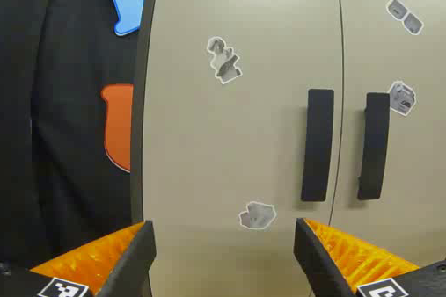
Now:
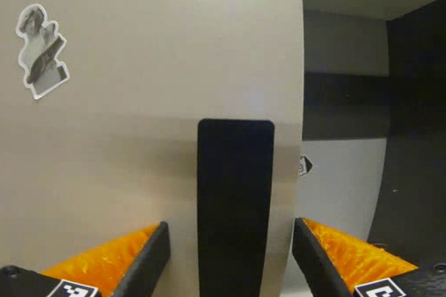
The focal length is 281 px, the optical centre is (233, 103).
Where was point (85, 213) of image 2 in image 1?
[244, 138]
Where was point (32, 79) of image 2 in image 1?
[220, 74]
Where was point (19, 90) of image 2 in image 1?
[212, 80]
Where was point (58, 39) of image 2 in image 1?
[234, 56]
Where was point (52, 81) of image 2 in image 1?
[232, 75]
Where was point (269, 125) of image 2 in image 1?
[332, 92]
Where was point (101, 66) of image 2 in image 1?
[258, 70]
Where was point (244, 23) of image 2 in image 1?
[318, 54]
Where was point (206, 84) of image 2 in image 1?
[304, 79]
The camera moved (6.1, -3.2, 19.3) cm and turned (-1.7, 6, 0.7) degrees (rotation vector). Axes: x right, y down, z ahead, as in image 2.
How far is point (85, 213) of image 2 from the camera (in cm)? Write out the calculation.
Match in image 1: (244, 138)
Lens distortion: too large to triangulate
Estimated depth ≈ 12.8 cm
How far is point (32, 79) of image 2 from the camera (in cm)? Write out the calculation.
Match in image 1: (220, 74)
Lens distortion: too large to triangulate
Estimated depth ≈ 12.5 cm
